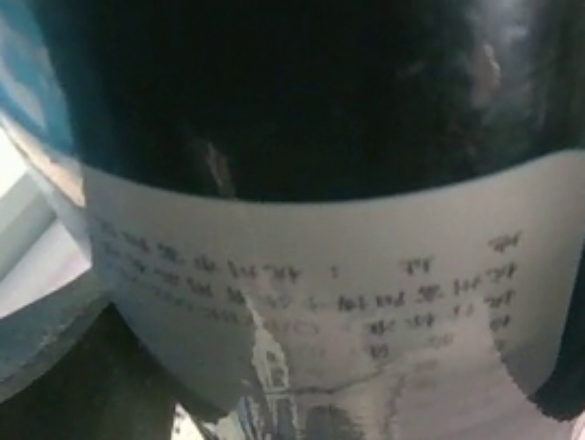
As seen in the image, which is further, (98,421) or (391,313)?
(98,421)

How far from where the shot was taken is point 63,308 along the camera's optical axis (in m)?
0.108

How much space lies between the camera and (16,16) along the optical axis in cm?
6.6

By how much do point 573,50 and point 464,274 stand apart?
0.078ft

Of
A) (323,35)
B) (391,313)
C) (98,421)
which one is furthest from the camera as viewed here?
(98,421)

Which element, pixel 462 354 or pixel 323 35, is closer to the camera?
pixel 323 35

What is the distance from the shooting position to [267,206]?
0.233 feet

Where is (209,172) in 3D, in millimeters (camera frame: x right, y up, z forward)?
(-7, 4, 70)

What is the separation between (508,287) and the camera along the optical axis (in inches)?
3.18

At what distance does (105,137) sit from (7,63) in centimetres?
1.0

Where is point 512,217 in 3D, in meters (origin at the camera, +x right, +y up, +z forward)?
(0.019, 0.000, 0.074)

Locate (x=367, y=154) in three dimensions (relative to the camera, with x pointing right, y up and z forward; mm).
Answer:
(6, 5, 67)

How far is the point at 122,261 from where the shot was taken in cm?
8.7

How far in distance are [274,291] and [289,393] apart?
0.020 m

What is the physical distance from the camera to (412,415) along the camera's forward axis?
0.095m

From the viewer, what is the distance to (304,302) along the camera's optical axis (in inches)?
3.16

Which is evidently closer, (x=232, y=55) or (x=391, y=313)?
(x=232, y=55)

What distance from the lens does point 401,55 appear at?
60 millimetres

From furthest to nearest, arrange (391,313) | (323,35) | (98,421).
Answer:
(98,421), (391,313), (323,35)

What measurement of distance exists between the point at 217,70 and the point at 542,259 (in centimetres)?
3.7

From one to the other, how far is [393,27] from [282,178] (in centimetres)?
1.6

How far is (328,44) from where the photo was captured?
0.195ft

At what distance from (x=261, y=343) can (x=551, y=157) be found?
3.6 centimetres
